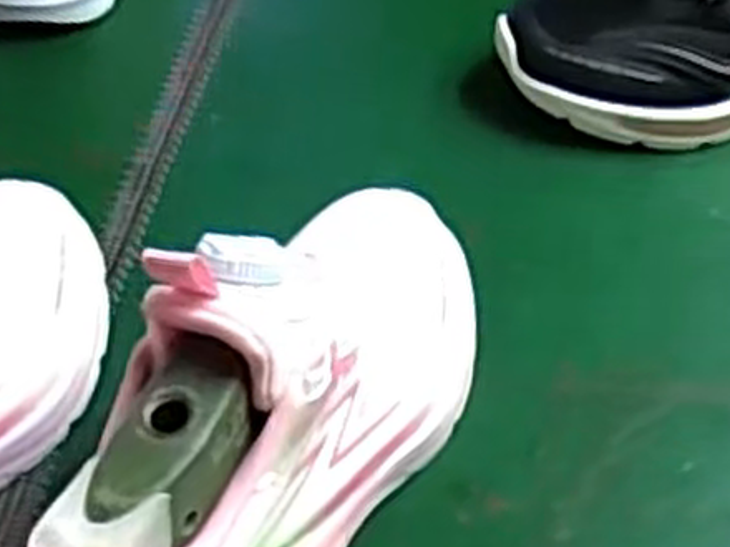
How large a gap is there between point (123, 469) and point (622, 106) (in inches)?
11.37

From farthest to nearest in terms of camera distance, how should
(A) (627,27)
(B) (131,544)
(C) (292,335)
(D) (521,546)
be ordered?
(A) (627,27)
(D) (521,546)
(C) (292,335)
(B) (131,544)

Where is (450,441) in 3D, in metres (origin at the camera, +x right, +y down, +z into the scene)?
(0.032, 0.064, 0.477)

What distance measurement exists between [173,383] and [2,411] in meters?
0.118

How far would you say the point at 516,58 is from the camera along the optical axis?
1.835 ft

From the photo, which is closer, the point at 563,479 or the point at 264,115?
the point at 563,479

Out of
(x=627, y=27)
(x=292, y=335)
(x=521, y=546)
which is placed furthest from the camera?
(x=627, y=27)

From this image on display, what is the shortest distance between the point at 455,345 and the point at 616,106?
5.65 inches

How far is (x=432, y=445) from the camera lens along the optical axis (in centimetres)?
46.9

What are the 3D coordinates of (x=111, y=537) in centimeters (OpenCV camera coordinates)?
(-6.8, 7.1, 34.7)

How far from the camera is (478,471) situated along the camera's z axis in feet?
1.536

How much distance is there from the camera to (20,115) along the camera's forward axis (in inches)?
27.56

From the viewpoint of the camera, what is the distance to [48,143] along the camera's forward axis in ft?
2.333

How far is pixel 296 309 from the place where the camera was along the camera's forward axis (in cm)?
39.6

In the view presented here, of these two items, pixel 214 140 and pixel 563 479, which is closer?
pixel 563 479

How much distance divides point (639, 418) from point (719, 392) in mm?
34

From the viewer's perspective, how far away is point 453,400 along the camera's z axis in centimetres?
47.6

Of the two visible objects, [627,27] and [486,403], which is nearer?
[486,403]

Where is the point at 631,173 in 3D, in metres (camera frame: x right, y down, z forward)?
(0.121, -0.046, 0.565)

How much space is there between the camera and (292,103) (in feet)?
1.965

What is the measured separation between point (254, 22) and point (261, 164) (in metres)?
0.106

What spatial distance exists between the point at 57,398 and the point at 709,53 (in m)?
0.305

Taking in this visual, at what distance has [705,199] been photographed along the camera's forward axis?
0.550 meters
